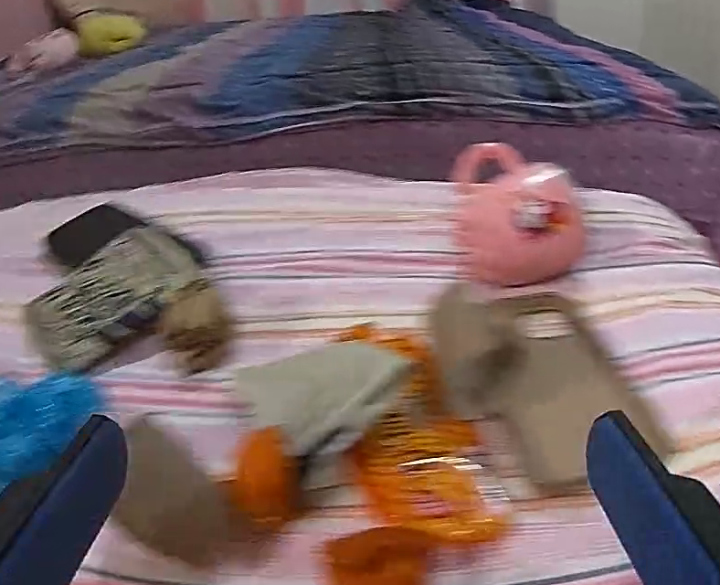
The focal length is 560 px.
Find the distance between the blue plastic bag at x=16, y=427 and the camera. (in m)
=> 0.212 m.
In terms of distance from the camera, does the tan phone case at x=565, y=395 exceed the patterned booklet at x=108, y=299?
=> No.
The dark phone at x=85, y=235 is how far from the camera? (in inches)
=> 16.6 in.
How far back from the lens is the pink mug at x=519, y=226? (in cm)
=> 34.0 cm.
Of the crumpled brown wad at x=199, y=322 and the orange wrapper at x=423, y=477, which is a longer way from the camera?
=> The crumpled brown wad.
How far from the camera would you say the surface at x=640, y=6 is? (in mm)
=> 1863 mm.
